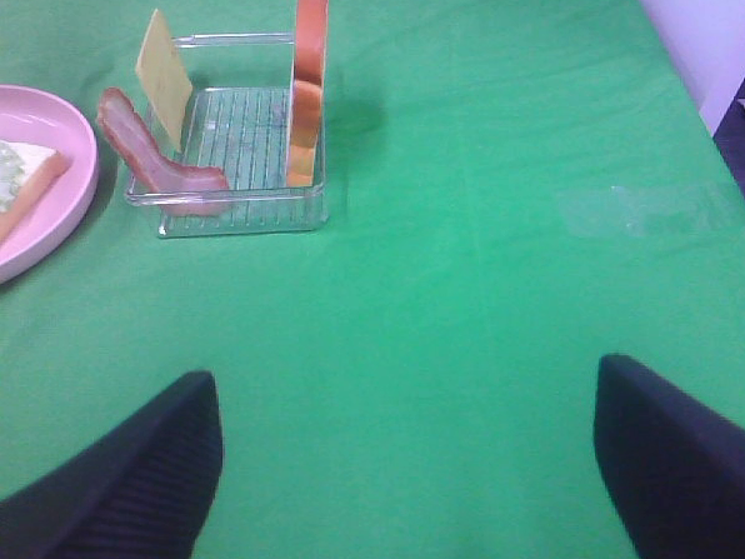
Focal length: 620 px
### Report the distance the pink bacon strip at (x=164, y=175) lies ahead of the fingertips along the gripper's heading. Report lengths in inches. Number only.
13.3

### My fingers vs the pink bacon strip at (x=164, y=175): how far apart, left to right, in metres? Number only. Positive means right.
-0.160

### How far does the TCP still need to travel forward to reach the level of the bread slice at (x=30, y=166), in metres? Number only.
0.358

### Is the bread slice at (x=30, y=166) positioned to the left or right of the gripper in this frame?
left

